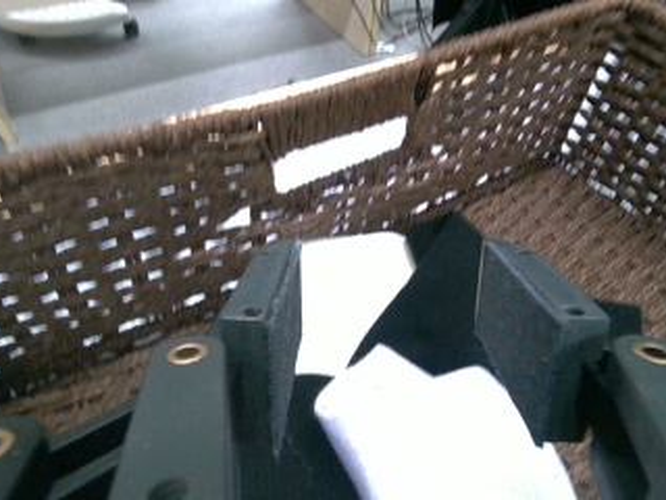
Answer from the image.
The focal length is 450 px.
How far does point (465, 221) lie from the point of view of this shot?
0.222 m
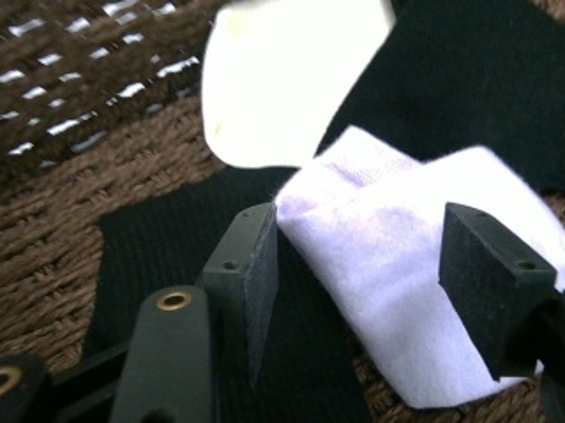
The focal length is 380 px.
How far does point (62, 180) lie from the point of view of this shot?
0.172 m
